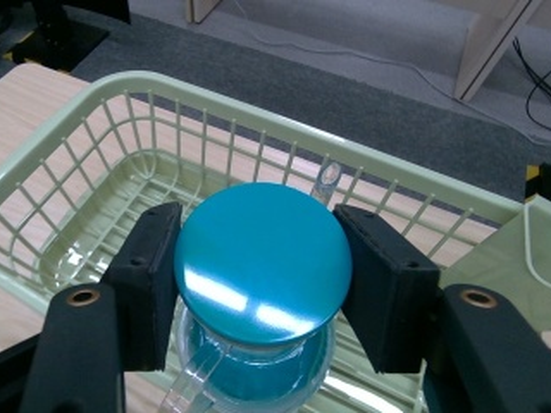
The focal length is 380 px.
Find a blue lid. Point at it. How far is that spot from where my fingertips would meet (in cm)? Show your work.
Where the fingertips would meet: pixel (251, 228), depth: about 11.2 cm
Blue lid: pixel (260, 255), depth: about 8.1 cm
Forward = object depth - fingertip depth = 8.1 - 11.2 = -3.1 cm
Right of the fingertips: about 0.0 cm
Down from the fingertips: about 0.4 cm
Total distance = sqrt(forward^2 + right^2 + down^2) = sqrt((-3.1)^2 + 0.0^2 + 0.4^2) = 3.1 cm
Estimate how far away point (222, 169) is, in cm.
47.0
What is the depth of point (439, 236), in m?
0.429
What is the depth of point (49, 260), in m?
0.362
